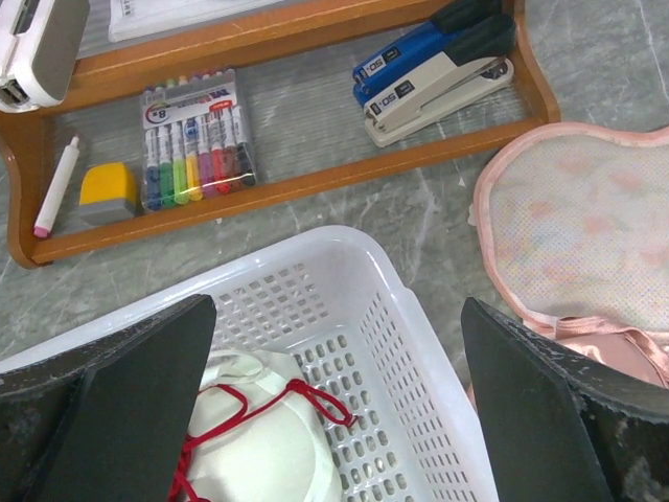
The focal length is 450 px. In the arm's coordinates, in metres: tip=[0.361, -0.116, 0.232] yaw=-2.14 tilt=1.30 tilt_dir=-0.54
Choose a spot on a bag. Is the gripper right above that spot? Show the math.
Bag: pixel (256, 433)
Spot straight below the gripper: (375, 388)
Error right in the picture ≈ -0.083 m
Error up in the picture ≈ -0.034 m
Picture right, in the arm's axes = (cos(yaw), sin(yaw)) = (cos(-2.14), sin(-2.14)) = (-0.539, -0.842)
Picture up, in the arm's axes = (-sin(yaw), cos(yaw)) = (0.842, -0.539)
Move = error right × picture right + error up × picture up = -0.083 × (-0.539, -0.842) + (-0.034) × (0.842, -0.539) = (0.016, 0.088) m
Target = tip + move = (0.361, -0.116) + (0.016, 0.088) = (0.377, -0.028) m
Length of the move = √(0.016² + 0.088²) = 0.089 m
Lined up (within 0.02 m)? 0.089 ≥ 0.02, so no
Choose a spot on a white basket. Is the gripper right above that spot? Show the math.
White basket: pixel (315, 300)
Spot straight below the gripper: (375, 388)
Error right in the picture ≈ -0.042 m
Error up in the picture ≈ 0.058 m
Picture right, in the arm's axes = (cos(yaw), sin(yaw)) = (cos(-2.14), sin(-2.14)) = (-0.539, -0.842)
Picture up, in the arm's axes = (-sin(yaw), cos(yaw)) = (0.842, -0.539)
Move = error right × picture right + error up × picture up = -0.042 × (-0.539, -0.842) + 0.058 × (0.842, -0.539) = (0.071, 0.004) m
Target = tip + move = (0.361, -0.116) + (0.071, 0.004) = (0.432, -0.112) m
Length of the move = √(0.071² + 0.004²) = 0.071 m
Lined up (within 0.02 m)? 0.071 ≥ 0.02, so no
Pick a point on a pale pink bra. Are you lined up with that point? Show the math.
Pale pink bra: pixel (638, 225)
Spot straight below the gripper: (375, 388)
Error right in the picture ≈ 0.225 m
Error up in the picture ≈ 0.132 m
Picture right, in the arm's axes = (cos(yaw), sin(yaw)) = (cos(-2.14), sin(-2.14)) = (-0.539, -0.842)
Picture up, in the arm's axes = (-sin(yaw), cos(yaw)) = (0.842, -0.539)
Move = error right × picture right + error up × picture up = 0.225 × (-0.539, -0.842) + 0.132 × (0.842, -0.539) = (-0.010, -0.261) m
Target = tip + move = (0.361, -0.116) + (-0.010, -0.261) = (0.351, -0.377) m
Length of the move = √((-0.010)² + (-0.261)²) = 0.261 m
Lined up (within 0.02 m)? 0.261 ≥ 0.02, so no
